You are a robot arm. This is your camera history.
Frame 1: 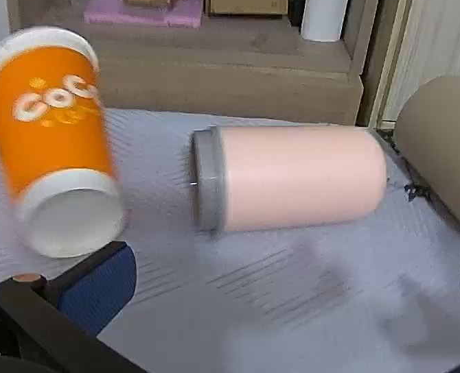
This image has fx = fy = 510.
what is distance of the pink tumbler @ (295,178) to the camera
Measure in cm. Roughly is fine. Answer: approx. 29 cm
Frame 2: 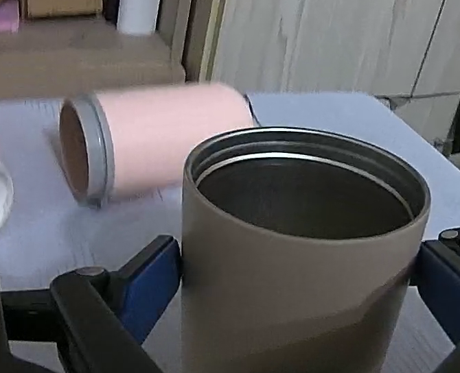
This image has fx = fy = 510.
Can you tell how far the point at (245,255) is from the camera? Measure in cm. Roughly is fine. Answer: approx. 12 cm
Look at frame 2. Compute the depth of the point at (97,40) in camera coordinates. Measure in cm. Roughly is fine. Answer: approx. 69 cm
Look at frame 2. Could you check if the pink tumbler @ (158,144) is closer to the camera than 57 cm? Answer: yes
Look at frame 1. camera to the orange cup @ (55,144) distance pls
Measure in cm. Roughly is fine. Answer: approx. 27 cm
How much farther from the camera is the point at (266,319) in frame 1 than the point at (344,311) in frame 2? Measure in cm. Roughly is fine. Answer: 15 cm
